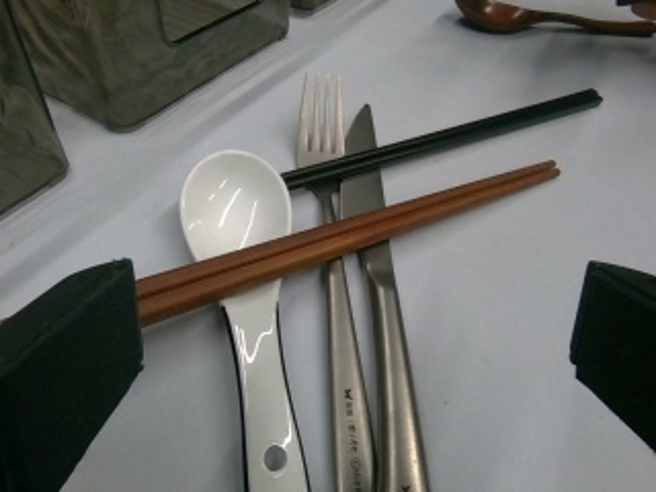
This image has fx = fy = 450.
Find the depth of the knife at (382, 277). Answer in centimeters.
17.1 centimeters

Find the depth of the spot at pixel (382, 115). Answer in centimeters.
25.2 centimeters

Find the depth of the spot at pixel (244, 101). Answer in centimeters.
24.3 centimeters

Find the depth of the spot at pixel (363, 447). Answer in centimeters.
13.1 centimeters

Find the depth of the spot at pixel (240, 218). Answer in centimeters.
16.9 centimeters

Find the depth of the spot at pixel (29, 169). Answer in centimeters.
17.2 centimeters

